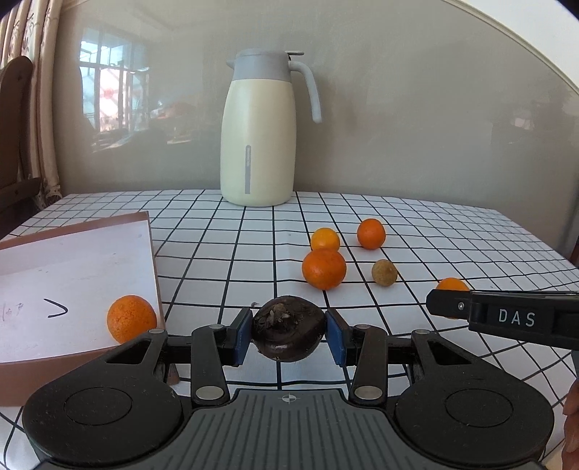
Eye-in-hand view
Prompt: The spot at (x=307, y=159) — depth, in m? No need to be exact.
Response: approximately 0.54 meters

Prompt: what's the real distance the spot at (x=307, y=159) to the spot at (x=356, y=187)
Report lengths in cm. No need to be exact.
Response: approximately 12 centimeters

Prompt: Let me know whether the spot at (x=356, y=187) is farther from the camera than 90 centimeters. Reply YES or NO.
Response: NO

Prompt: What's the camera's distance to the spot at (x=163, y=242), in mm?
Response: approximately 317 millimeters

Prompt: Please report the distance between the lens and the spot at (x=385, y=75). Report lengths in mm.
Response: approximately 459 millimeters

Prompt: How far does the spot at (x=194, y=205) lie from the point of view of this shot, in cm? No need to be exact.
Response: approximately 44 centimeters

